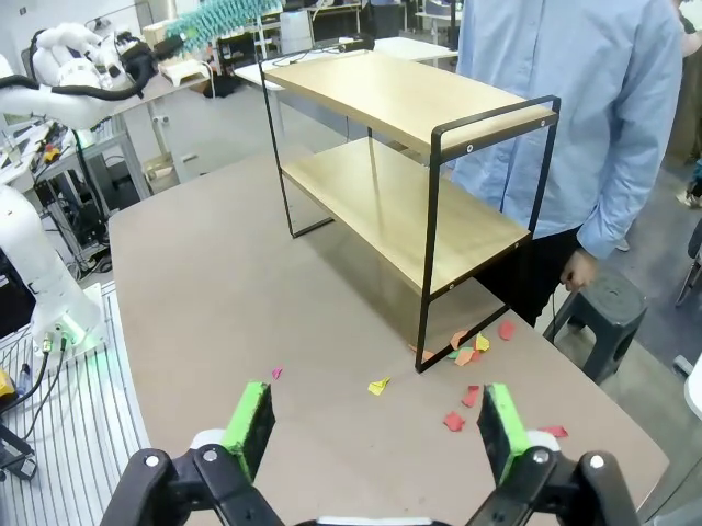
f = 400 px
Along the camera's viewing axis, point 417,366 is 1.8 feet out.
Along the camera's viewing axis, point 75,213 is 7.2 feet out.
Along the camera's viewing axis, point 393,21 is 14.2 feet out.
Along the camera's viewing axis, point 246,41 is 15.2 feet out.
